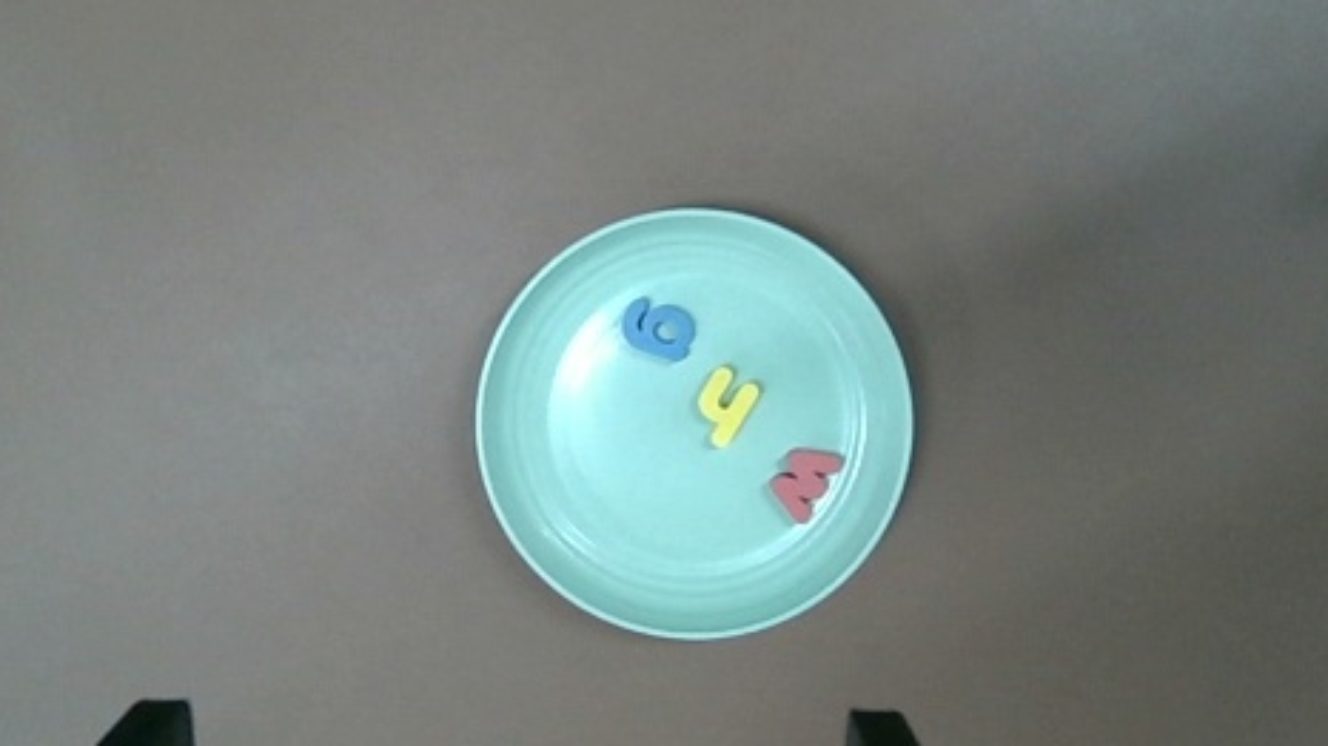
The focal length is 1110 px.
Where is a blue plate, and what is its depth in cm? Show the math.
Position in the image: (693, 400)
Edges: (477, 425), (910, 425)
Size in pixels = 910 - 477 = 433 px
Real size ≈ 19.8 cm
Depth = focal length · real size / size in pixels = 1110 · 19.8 / 433 = 50.8 cm
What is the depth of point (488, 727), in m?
0.55
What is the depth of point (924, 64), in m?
0.51
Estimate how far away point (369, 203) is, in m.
0.53
